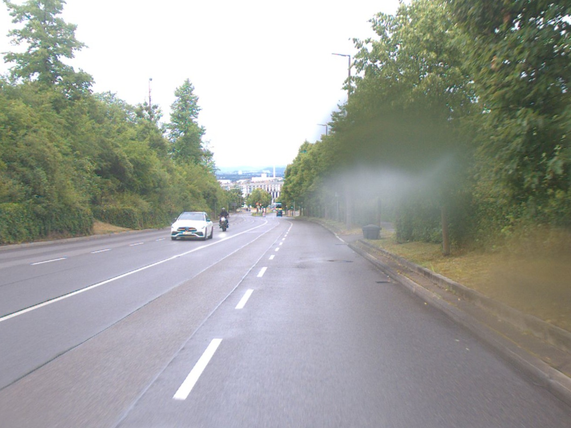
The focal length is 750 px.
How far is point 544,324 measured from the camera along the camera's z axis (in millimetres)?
8449

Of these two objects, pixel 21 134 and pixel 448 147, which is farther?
pixel 21 134

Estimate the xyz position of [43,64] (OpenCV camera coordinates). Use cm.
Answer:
(-1466, -865, 4636)

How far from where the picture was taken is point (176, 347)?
8.79 metres

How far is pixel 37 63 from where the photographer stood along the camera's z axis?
148 ft

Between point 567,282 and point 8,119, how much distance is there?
25945 millimetres

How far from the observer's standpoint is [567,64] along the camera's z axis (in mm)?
8466

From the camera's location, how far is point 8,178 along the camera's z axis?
3044 cm

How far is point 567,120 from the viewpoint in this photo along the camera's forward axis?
8.50 meters

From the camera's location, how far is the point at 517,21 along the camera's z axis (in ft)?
32.0

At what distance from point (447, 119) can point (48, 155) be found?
19.9 m

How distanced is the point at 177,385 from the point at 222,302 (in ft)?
20.6

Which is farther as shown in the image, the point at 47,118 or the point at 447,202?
the point at 47,118

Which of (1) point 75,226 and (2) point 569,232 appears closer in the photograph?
(2) point 569,232

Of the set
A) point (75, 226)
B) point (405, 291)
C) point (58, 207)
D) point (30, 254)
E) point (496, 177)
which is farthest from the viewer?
point (75, 226)

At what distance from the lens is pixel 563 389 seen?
21.1ft

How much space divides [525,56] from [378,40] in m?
10.7

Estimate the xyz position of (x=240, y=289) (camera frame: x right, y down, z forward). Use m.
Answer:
(-0.90, 1.45, 15.30)

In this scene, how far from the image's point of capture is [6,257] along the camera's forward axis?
24637mm

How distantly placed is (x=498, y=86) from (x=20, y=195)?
85.9 feet

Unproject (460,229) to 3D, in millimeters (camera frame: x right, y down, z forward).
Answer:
(4891, 428, 20925)

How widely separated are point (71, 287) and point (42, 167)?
19435mm

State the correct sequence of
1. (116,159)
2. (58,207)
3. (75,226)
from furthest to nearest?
1. (116,159)
2. (75,226)
3. (58,207)
